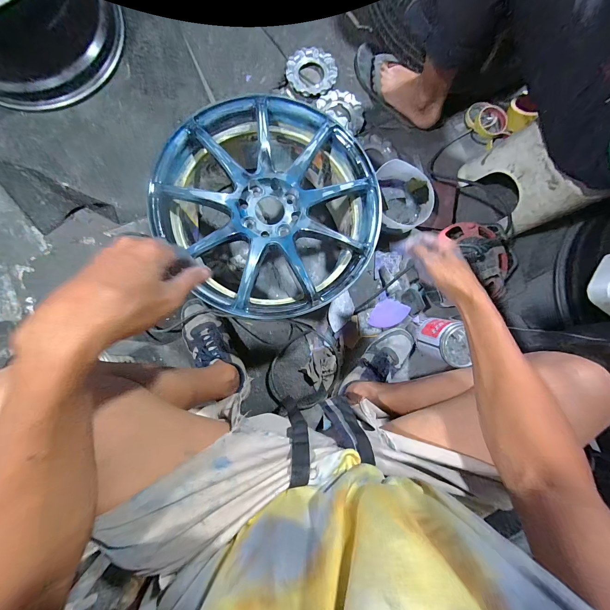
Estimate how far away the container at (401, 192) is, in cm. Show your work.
Opposite edges: (399, 159), (399, 234)
Actual size ≈ 19.1 cm
Size in the image = 234 − 159 = 75 px
Focal length ≈ 280 px
Depth = focal length × actual size / size in the image = 280 × 19.1 / 75 = 71.3 cm
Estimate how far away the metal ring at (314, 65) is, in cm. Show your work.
Opposite edges: (284, 72), (337, 72)
Actual size ≈ 14.1 cm
Size in the image = 337 − 284 = 53 px
Depth = focal length × actual size / size in the image = 280 × 14.1 / 53 = 74.5 cm
